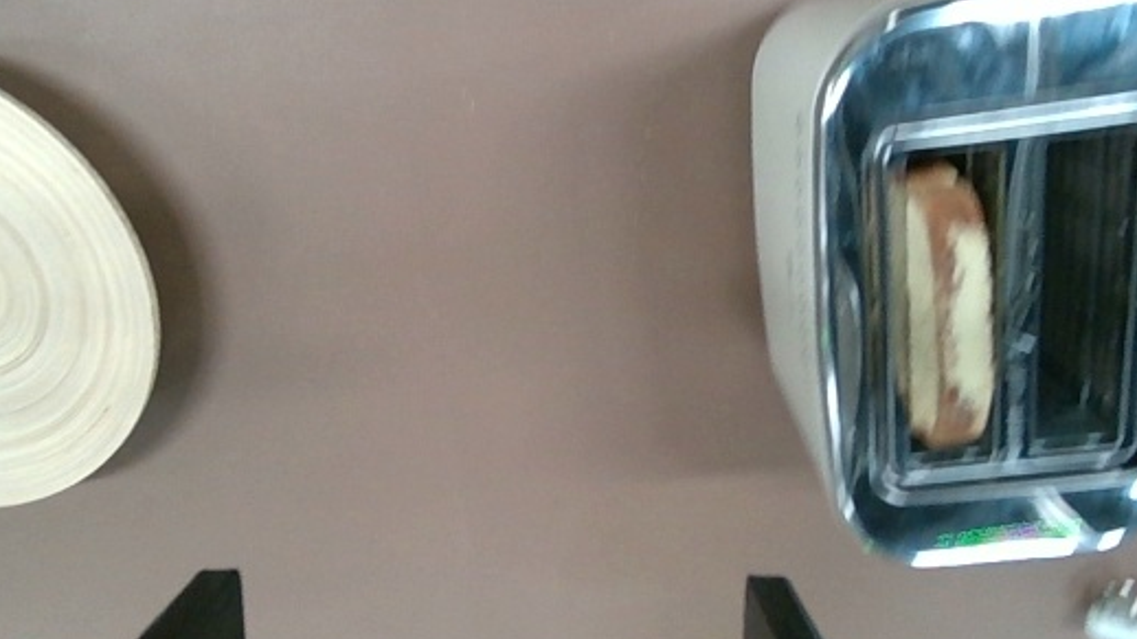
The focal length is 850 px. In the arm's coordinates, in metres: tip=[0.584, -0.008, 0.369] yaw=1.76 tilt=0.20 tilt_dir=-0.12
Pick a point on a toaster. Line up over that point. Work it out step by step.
Toaster: pixel (1063, 88)
Spot straight below the gripper: (571, 196)
Offset right in the picture ~ 0.188 m
Offset up in the picture ~ 0.079 m
Picture right, in the arm's axes = (cos(yaw), sin(yaw)) = (cos(1.76), sin(1.76)) = (-0.188, 0.982)
Picture up, in the arm's axes = (-sin(yaw), cos(yaw)) = (-0.982, -0.188)
Move = offset right * picture right + offset up * picture up = 0.188 * (-0.188, 0.982) + 0.079 * (-0.982, -0.188) = (-0.113, 0.170) m
New position = tip + move = (0.584, -0.008) + (-0.113, 0.170) = (0.471, 0.162) m
Distance to move = sqrt((-0.113)**2 + 0.170**2) = 0.204 m
Lined up before the move (within 0.02 m)? 0.204 >= 0.02, so no
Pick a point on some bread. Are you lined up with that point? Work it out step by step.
Bread: pixel (940, 268)
Spot straight below the gripper: (571, 196)
Offset right in the picture ~ 0.149 m
Offset up in the picture ~ 0.012 m, after correcting for the viewing angle (in raw pixels, the point is below the landing spot)
Picture right, in the arm's axes = (cos(yaw), sin(yaw)) = (cos(1.76), sin(1.76)) = (-0.188, 0.982)
Picture up, in the arm's axes = (-sin(yaw), cos(yaw)) = (-0.982, -0.188)
Move = offset right * picture right + offset up * picture up = 0.149 * (-0.188, 0.982) + 0.012 * (-0.982, -0.188) = (-0.040, 0.144) m
New position = tip + move = (0.584, -0.008) + (-0.040, 0.144) = (0.544, 0.136) m
Distance to move = sqrt((-0.040)**2 + 0.144**2) = 0.149 m
Lined up (within 0.02 m)? 0.149 >= 0.02, so no
